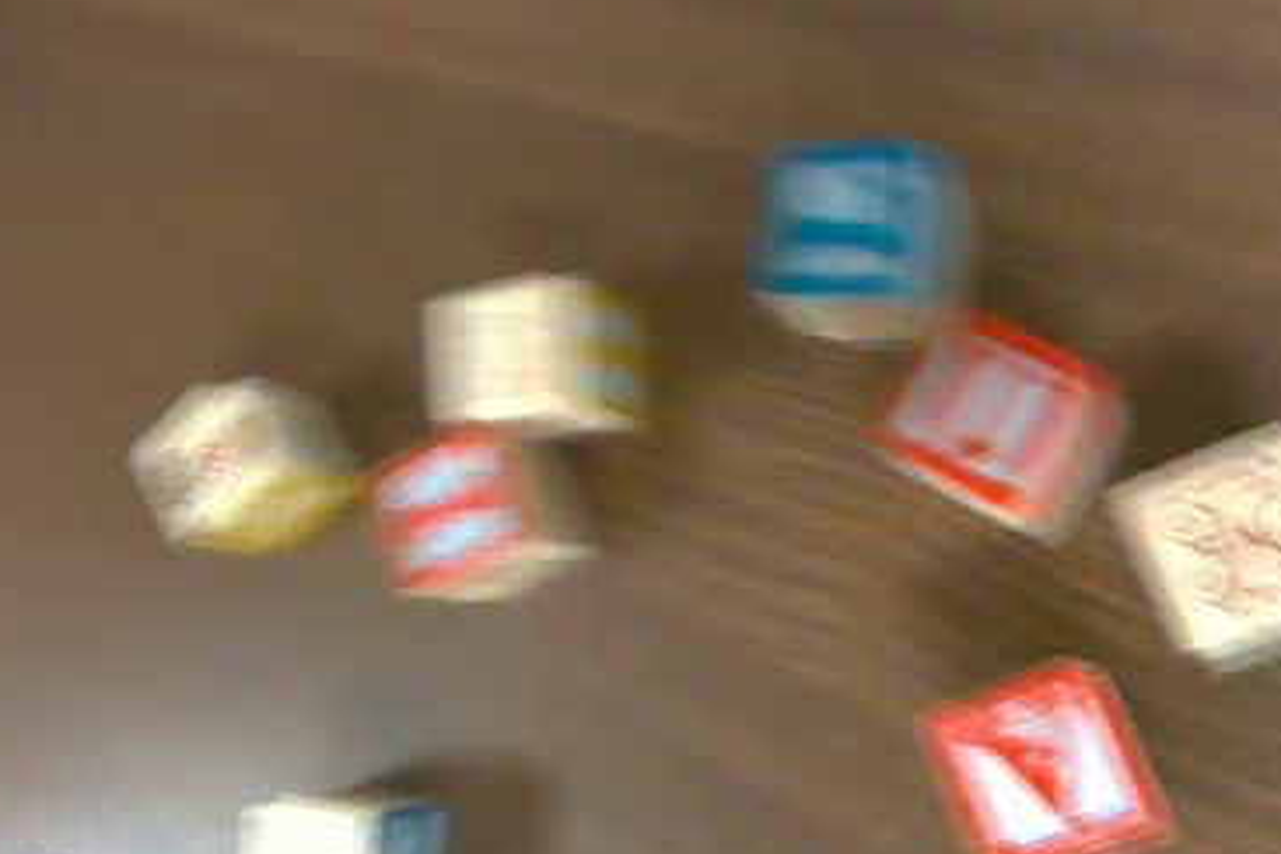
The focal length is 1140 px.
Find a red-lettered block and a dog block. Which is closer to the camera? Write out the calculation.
Red-lettered block: at (1048, 785), depth ≈ 19.3 cm
Dog block: at (250, 477), depth ≈ 28.3 cm
Comparison: 19.3 < 28.3
Answer: red-lettered block
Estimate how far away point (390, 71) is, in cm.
32.1
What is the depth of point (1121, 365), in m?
0.227
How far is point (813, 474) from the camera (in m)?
0.251
